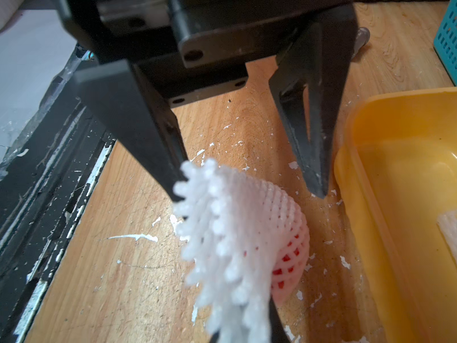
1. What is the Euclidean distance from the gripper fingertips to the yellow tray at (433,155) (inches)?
About 9.8 in.
